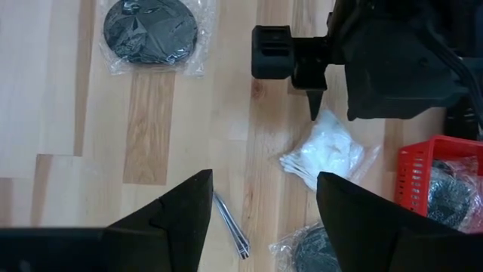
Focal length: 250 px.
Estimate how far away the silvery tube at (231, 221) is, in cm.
27.5
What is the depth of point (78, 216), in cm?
25.7
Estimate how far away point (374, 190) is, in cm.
30.6
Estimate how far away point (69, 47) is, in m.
0.26
